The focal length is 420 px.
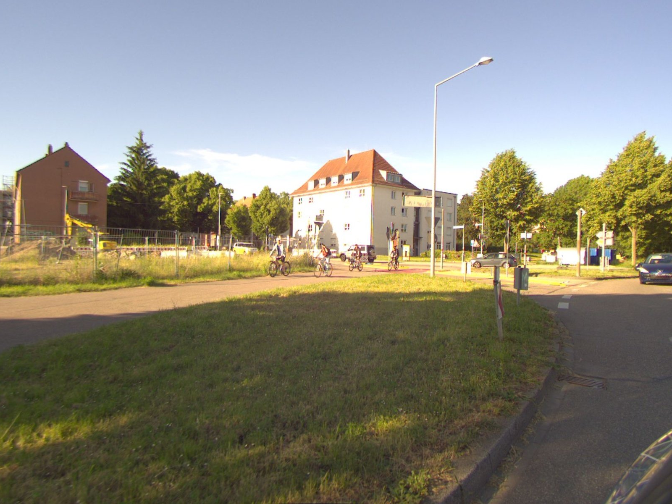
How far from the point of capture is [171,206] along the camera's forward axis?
3078 inches

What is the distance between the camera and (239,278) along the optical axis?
58.5 ft

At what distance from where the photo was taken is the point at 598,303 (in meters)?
11.8

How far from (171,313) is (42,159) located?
177ft

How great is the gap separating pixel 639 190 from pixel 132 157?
65.6 metres

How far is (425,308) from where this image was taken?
938cm

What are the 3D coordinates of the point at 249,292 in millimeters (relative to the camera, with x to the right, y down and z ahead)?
(-2480, 1123, 11793)

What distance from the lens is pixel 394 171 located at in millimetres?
71641

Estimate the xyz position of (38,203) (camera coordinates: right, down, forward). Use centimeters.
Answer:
(-3626, -561, 4929)

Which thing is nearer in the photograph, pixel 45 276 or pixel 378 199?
pixel 45 276

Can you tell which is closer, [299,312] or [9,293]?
[299,312]

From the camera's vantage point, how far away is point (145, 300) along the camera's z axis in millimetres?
10869

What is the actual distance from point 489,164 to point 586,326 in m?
42.0

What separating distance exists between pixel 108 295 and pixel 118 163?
207 feet

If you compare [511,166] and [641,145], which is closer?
[641,145]

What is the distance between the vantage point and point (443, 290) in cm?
1316

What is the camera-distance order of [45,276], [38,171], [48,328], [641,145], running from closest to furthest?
1. [48,328]
2. [45,276]
3. [641,145]
4. [38,171]

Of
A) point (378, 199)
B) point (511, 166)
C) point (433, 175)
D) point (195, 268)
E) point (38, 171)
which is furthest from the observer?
point (378, 199)

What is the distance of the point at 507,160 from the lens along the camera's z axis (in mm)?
45153

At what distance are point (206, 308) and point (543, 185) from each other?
142ft

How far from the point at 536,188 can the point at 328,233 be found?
3997cm

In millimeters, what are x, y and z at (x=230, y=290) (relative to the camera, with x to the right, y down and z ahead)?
(-3518, 1221, 13795)

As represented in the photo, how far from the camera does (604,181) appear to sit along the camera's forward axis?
40.0 m
